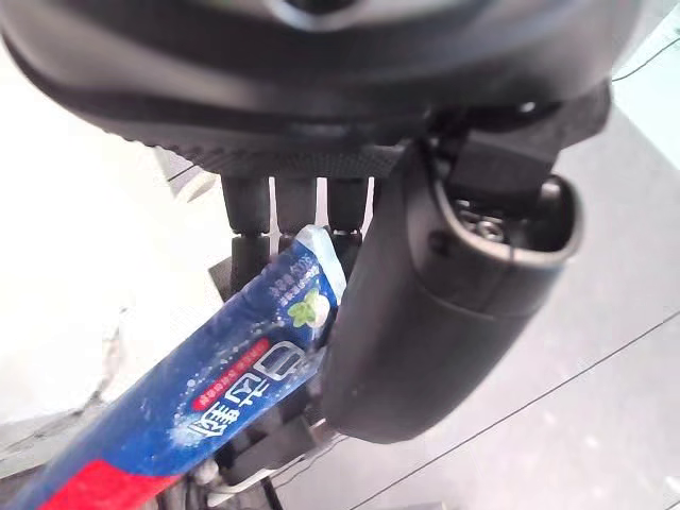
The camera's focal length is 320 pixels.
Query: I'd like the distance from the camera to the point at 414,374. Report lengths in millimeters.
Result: It's roughly 68 mm from the lens.
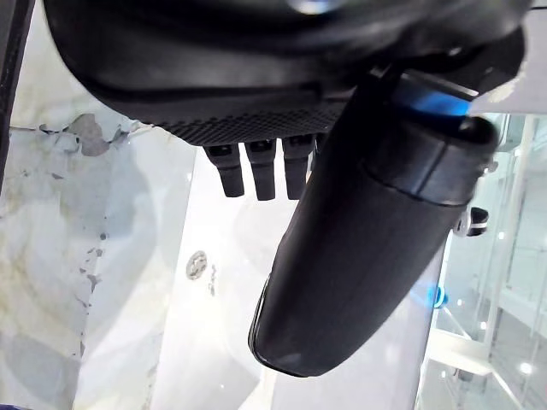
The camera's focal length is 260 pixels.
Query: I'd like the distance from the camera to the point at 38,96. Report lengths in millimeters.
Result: It's roughly 170 mm from the lens.
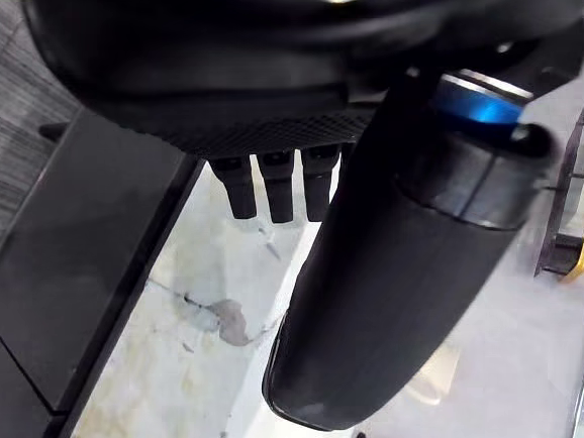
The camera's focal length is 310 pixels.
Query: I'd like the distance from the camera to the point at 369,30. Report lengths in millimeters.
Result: It's roughly 50 mm from the lens.
